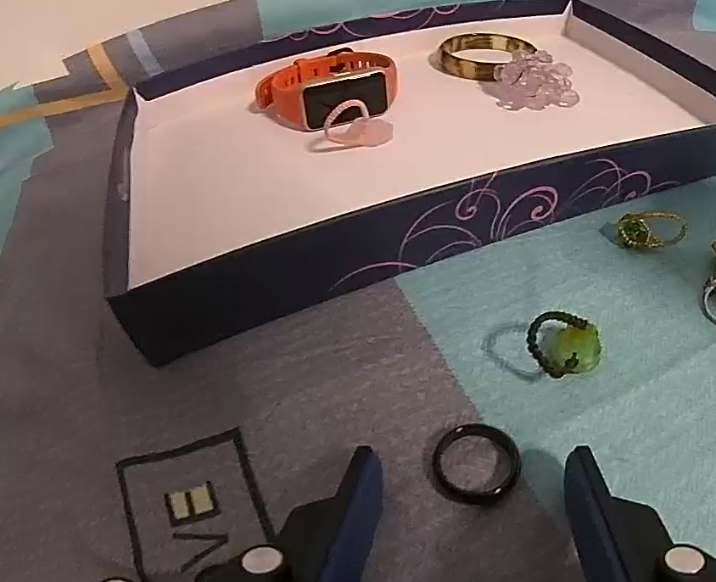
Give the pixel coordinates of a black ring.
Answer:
[475, 475]

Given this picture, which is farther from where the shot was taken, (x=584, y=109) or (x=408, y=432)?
(x=584, y=109)

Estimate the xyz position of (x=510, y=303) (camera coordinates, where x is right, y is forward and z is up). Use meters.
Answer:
(0.048, 0.160, -0.004)

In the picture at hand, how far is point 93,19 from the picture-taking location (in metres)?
0.301

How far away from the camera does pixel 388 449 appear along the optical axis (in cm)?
13.1

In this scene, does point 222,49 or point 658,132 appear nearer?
point 658,132

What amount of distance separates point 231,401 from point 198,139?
0.533 ft

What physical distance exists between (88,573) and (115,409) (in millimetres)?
52

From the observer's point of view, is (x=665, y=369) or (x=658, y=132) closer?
(x=665, y=369)

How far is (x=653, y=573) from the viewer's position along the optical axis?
0.064m

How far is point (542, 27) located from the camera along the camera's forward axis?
1.042 feet

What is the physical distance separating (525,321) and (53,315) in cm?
17.7

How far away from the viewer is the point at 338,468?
129 mm

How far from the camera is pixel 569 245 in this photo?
17.4cm

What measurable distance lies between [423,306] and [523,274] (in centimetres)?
3.6

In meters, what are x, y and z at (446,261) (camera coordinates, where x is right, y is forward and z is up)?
(0.030, 0.175, 0.010)

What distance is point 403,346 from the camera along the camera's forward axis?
0.154m

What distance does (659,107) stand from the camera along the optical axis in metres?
0.245
